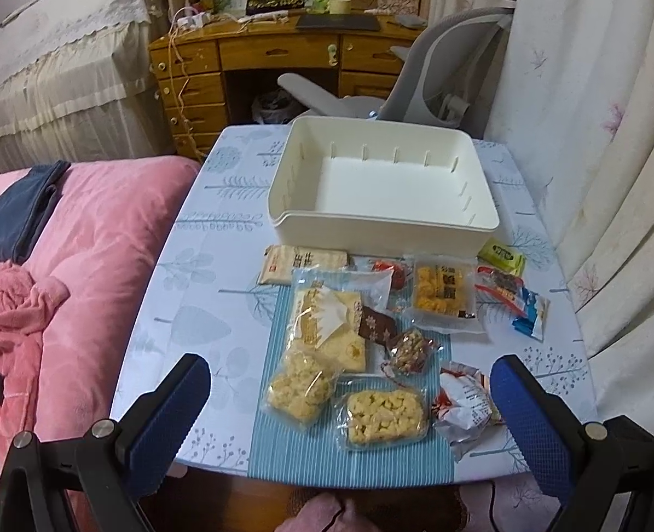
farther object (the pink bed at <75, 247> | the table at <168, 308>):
The pink bed
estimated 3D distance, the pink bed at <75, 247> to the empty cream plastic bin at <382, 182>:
76.3 centimetres
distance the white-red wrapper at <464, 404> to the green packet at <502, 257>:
26.4 centimetres
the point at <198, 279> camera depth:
47.2 centimetres
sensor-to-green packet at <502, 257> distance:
47.3 centimetres
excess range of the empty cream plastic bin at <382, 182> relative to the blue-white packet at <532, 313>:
18.4 centimetres
